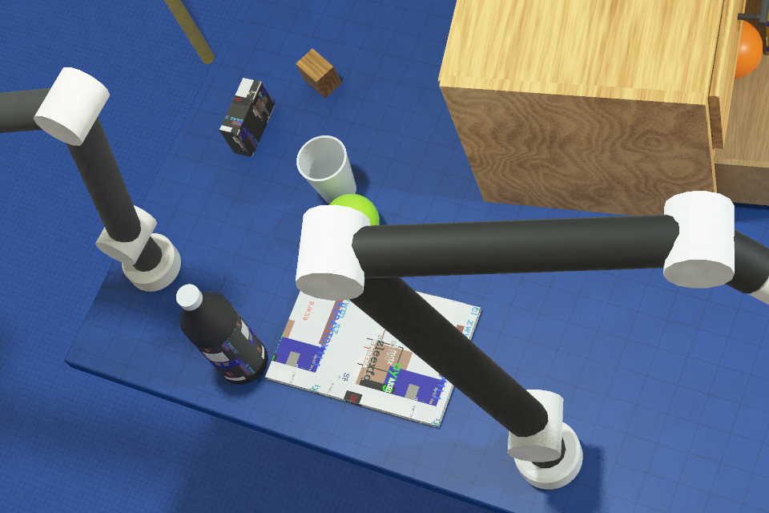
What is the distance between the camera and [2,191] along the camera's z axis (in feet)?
10.42

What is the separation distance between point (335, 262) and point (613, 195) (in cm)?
70.8

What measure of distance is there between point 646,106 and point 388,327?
1.524ft

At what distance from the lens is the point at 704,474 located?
6.183 feet

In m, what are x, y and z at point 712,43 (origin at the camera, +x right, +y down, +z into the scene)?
(0.379, -0.246, 1.789)

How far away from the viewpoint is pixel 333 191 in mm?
2121

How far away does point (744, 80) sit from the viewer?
2082 millimetres

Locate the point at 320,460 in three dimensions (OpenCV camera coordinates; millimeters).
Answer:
(-113, 363, 2756)

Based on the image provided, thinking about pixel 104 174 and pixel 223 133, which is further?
pixel 223 133

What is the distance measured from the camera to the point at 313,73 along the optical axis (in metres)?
2.22

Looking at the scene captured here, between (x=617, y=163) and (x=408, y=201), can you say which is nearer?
(x=617, y=163)

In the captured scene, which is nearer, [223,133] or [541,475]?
[541,475]

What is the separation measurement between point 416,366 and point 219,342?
26.2cm

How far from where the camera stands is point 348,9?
90.98 inches

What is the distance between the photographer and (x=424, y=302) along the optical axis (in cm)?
155.0

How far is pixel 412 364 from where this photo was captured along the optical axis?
2027 mm

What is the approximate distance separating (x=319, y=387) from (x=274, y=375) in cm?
6.7

